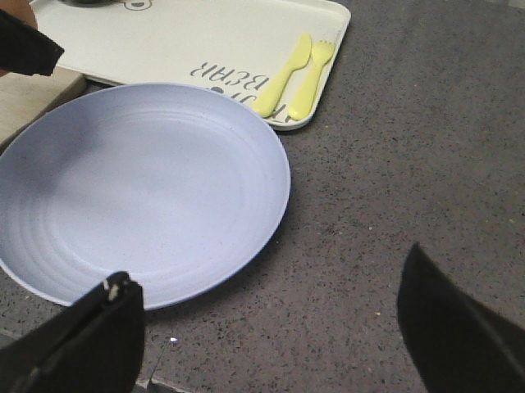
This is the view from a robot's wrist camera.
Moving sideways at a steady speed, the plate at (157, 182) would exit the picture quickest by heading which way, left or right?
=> left
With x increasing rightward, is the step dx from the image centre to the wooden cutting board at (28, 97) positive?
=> no
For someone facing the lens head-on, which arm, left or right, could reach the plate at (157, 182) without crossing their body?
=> right
